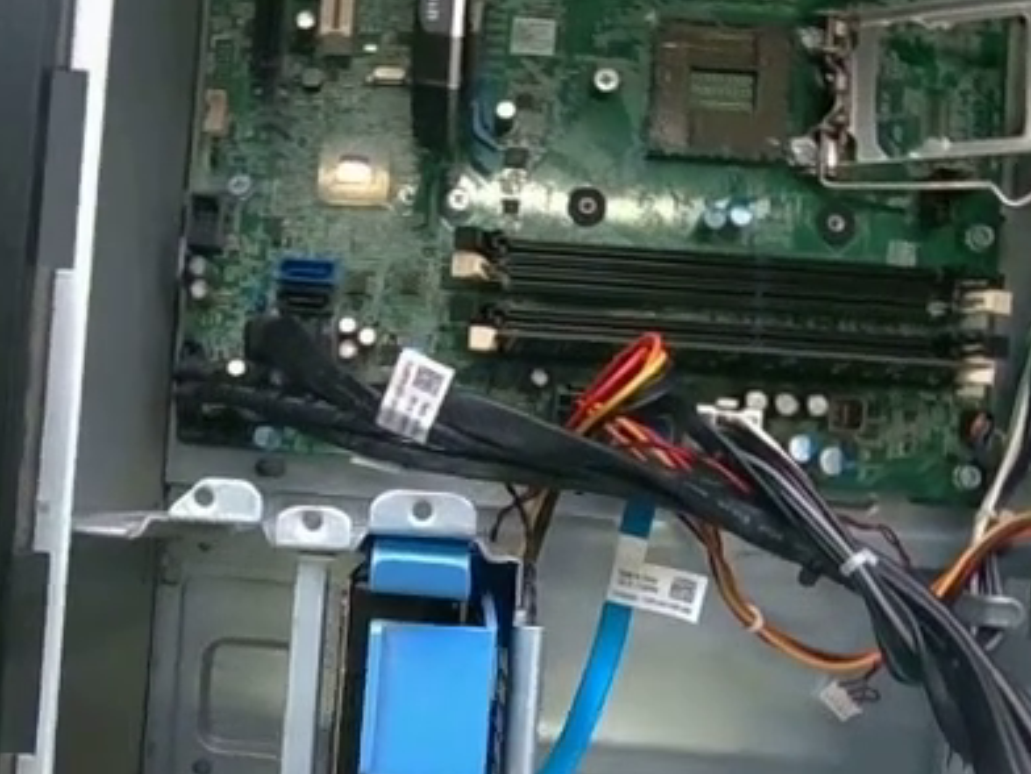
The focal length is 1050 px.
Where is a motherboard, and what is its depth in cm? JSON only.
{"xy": [540, 101], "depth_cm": 31.8}
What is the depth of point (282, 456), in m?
0.327
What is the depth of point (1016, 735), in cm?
22.1
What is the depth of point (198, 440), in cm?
31.6
